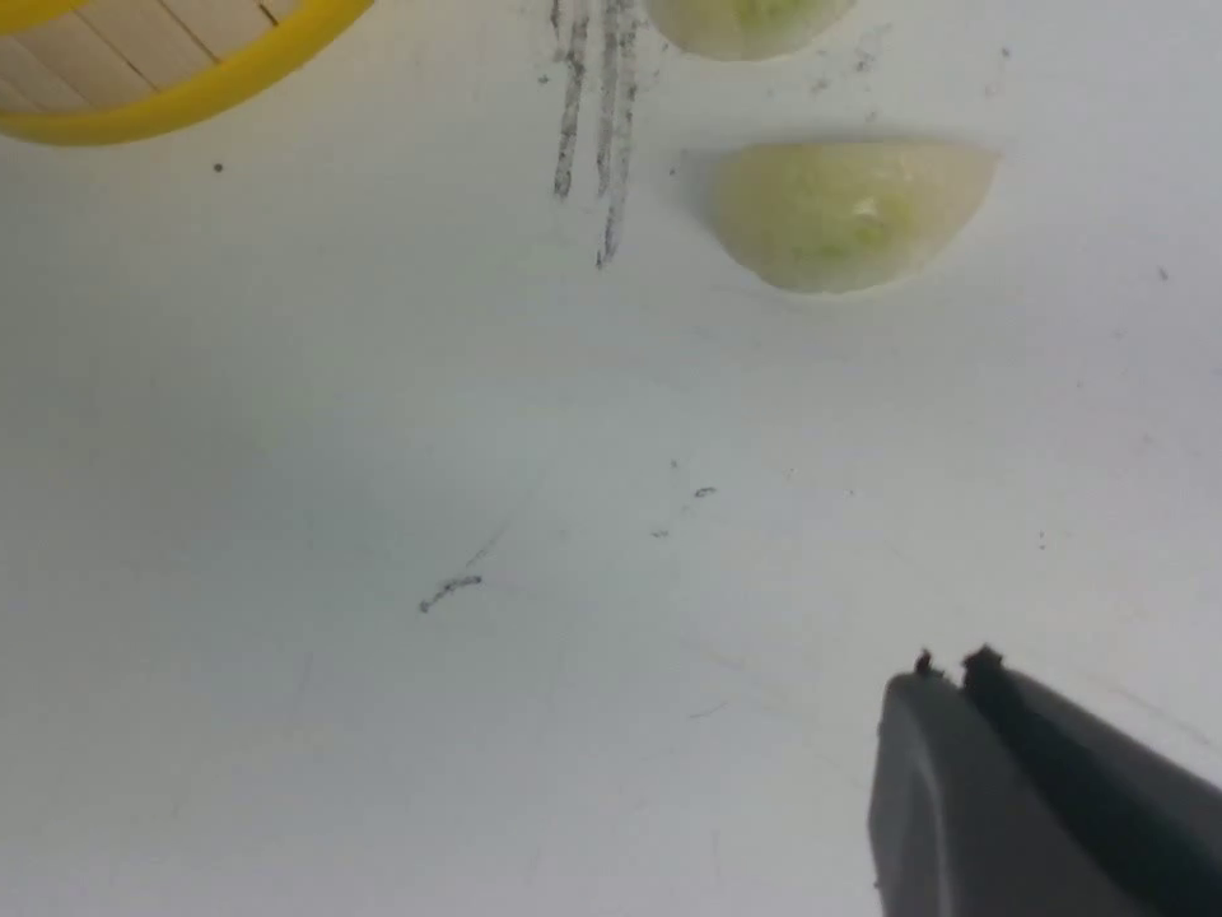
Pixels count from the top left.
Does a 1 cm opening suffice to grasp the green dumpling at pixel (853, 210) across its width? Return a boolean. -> false
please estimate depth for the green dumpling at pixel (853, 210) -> Looking through the camera, the green dumpling at pixel (853, 210) is about 22.9 cm away.
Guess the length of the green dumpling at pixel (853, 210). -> The span of the green dumpling at pixel (853, 210) along its longest direction is 5.3 cm.
